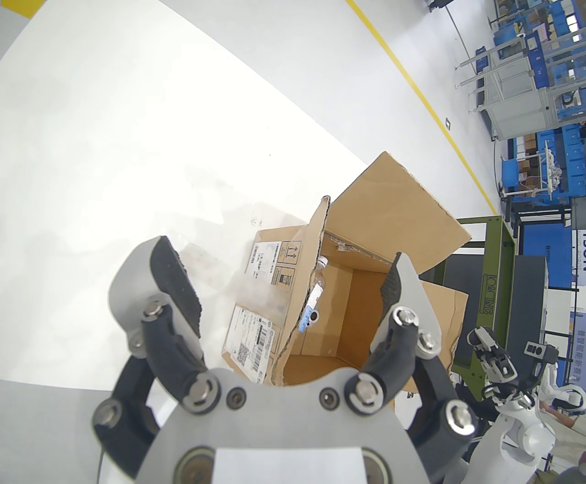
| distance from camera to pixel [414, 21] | 2057 millimeters |
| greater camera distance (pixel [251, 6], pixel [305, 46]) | Pixel [305, 46] |
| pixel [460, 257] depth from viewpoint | 1411 millimeters |
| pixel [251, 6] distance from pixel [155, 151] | 1345 millimeters |
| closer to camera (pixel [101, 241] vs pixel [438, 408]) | Pixel [438, 408] |
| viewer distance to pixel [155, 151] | 328 millimeters |
